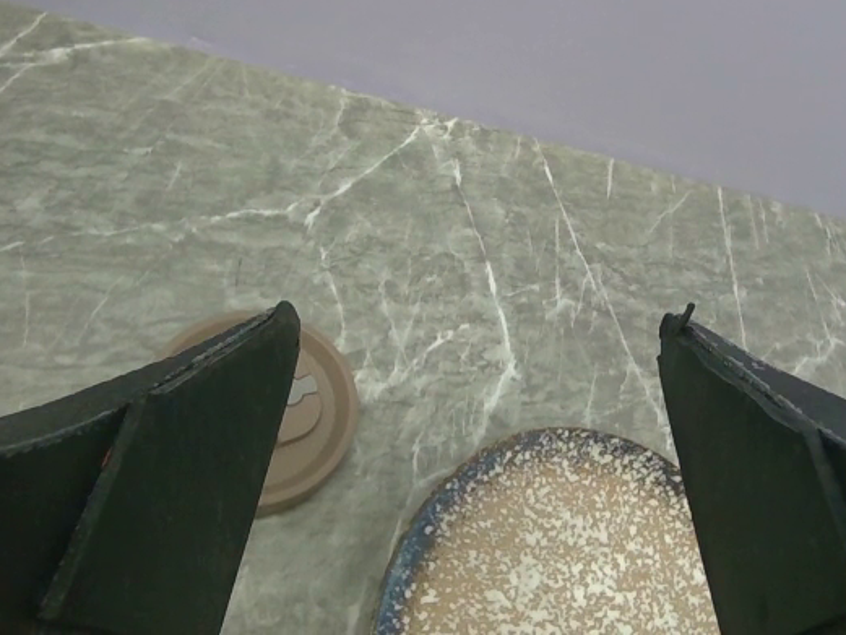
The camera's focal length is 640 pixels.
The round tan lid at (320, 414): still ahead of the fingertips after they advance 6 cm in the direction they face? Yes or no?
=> Yes
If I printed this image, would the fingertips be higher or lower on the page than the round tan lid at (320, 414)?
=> In the image, the fingertips appear higher than the round tan lid at (320, 414).
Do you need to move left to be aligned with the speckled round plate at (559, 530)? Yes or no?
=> No
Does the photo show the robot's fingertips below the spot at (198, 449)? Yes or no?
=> No.
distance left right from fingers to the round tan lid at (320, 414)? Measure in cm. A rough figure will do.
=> 10 cm to the left, roughly.
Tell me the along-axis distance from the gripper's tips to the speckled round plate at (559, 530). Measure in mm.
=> 34 mm forward.
